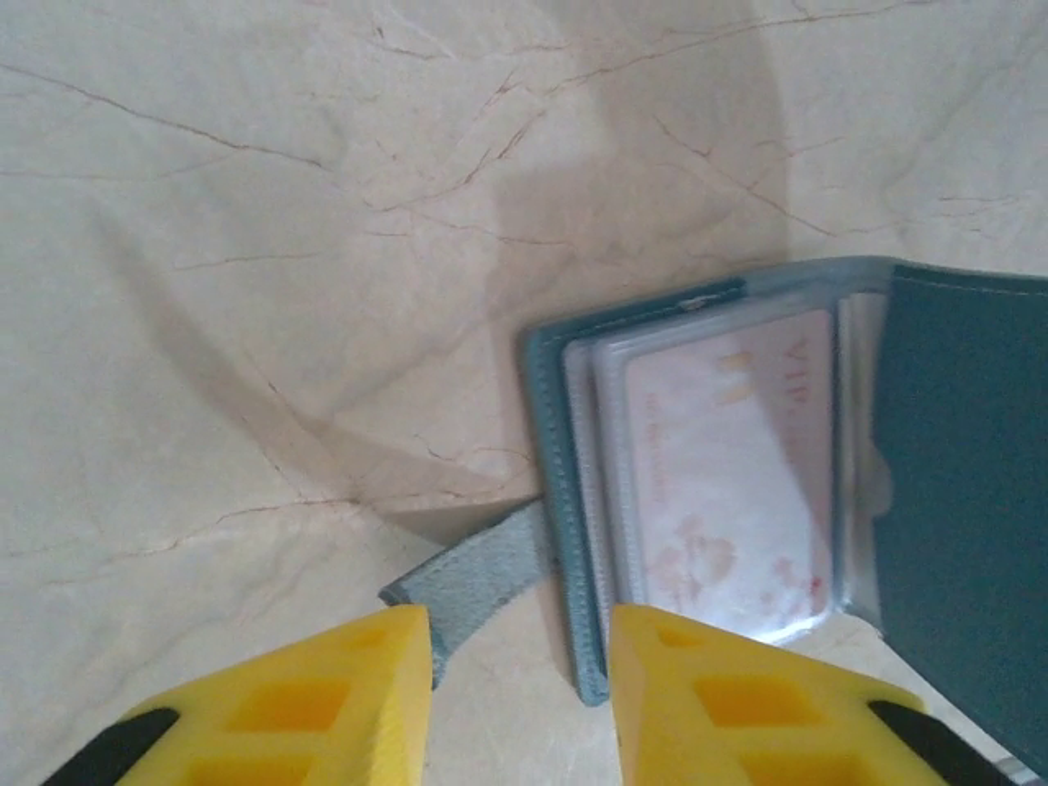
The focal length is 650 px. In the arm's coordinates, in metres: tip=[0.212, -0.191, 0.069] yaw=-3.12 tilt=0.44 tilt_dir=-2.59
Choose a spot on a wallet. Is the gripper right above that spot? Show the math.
Wallet: at (780, 449)
Spot straight below the gripper: (425, 502)
Offset right in the image ~ 0.085 m
Offset up in the image ~ 0.005 m
Image right, in the arm's axes = (cos(yaw), sin(yaw)) = (cos(-3.12), sin(-3.12)) = (-1.000, -0.022)
Image up, in the arm's axes = (-sin(yaw), cos(yaw)) = (0.022, -1.000)
Move = offset right * image right + offset up * image up = 0.085 * (-1.000, -0.022) + 0.005 * (0.022, -1.000) = (-0.085, -0.007) m
Target = tip + move = (0.212, -0.191) + (-0.085, -0.007) = (0.127, -0.198) m
Distance to move = sqrt((-0.085)**2 + (-0.007)**2) = 0.085 m
Lined up (within 0.02 m)? 0.085 >= 0.02, so no
